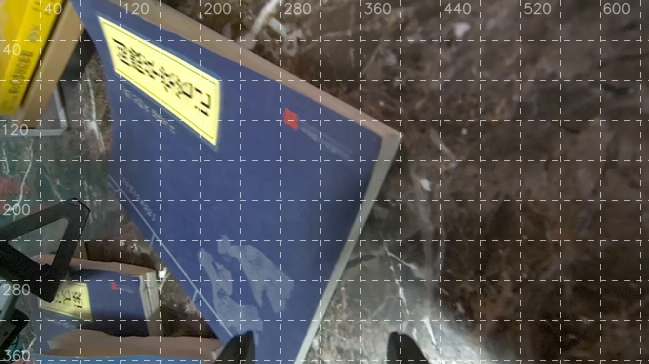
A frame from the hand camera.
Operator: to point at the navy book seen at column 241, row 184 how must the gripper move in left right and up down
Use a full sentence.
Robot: Before approaching the navy book seen at column 241, row 184, the arm must first move 3.2 cm to the left and 1.5 cm up.
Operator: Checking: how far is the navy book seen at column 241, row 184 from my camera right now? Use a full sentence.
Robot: Looking through the camera, the navy book seen at column 241, row 184 is about 14.2 cm away.
